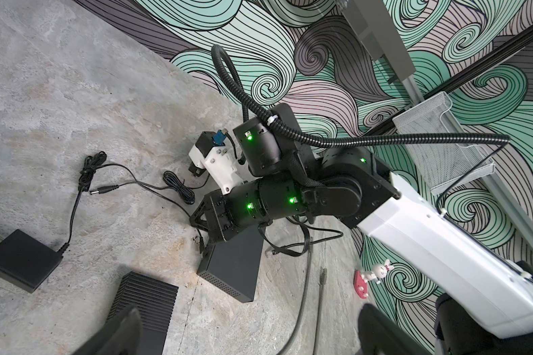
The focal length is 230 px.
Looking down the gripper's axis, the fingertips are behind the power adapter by 4 in.
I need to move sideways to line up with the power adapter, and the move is 9 in to the left.
